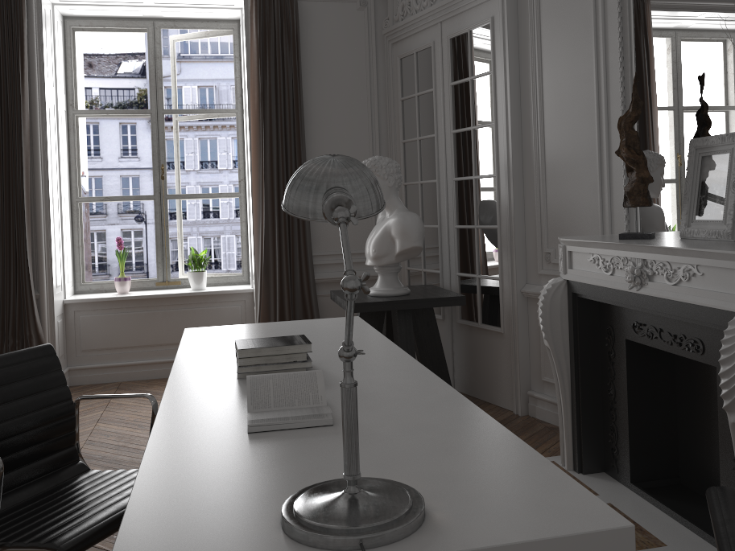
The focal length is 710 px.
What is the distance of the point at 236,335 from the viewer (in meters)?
3.41

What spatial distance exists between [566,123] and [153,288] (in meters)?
3.81

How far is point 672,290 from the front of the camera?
265cm

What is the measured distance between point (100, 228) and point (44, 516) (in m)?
7.22

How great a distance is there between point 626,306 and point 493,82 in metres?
2.00

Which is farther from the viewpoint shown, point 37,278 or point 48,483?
point 37,278

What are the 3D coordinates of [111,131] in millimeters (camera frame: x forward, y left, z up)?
(8642, 3131, 1762)

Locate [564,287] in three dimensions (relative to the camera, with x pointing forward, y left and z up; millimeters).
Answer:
(3476, -963, -58)

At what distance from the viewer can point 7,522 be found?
1.99 metres

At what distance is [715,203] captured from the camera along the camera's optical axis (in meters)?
2.87

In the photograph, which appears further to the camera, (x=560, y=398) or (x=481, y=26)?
(x=481, y=26)

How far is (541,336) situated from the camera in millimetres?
4343

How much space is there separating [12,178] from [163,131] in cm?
132

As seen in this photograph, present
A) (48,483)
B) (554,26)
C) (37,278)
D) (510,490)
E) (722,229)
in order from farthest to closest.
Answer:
(37,278)
(554,26)
(722,229)
(48,483)
(510,490)

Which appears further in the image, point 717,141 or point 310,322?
point 310,322

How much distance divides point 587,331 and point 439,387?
1.42 meters

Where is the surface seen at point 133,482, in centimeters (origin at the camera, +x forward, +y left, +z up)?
(216, 69, -60)

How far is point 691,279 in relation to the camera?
101 inches

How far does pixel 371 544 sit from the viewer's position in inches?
49.1

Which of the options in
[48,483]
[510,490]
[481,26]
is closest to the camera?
[510,490]

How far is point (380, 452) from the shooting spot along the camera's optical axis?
1.72 m

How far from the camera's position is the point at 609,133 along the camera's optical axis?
147 inches

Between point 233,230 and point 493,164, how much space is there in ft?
17.0
